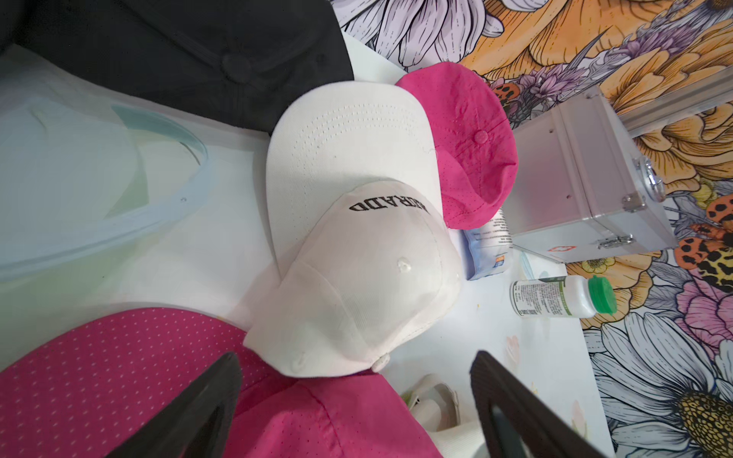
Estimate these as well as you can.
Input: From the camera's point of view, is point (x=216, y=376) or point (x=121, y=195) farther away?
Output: Point (x=121, y=195), it's more distant.
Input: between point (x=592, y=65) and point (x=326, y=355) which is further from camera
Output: Point (x=592, y=65) is farther.
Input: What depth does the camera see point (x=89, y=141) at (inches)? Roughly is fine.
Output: Estimated at 6 in.
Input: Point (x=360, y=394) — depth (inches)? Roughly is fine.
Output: Looks like 6 in.
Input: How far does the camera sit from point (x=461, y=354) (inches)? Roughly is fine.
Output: 11 in.
